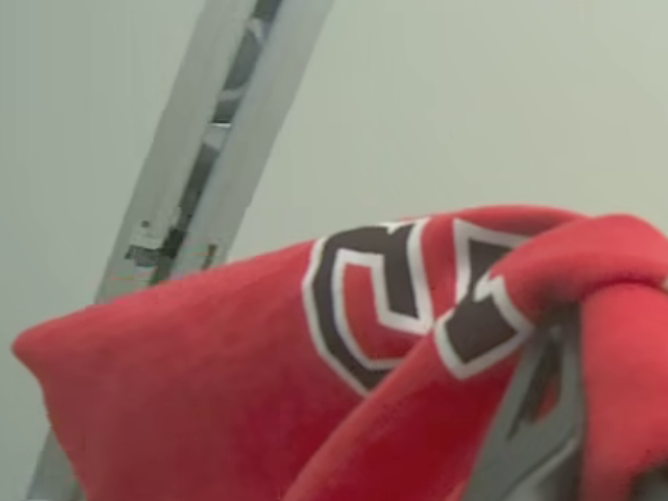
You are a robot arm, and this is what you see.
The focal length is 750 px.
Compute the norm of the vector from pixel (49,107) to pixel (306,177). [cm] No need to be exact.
19 centimetres
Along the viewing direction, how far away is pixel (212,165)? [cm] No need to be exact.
68 centimetres
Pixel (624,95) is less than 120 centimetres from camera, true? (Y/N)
Y
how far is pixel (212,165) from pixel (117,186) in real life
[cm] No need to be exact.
7 centimetres
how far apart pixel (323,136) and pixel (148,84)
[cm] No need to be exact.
14 centimetres
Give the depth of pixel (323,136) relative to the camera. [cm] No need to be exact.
68 centimetres
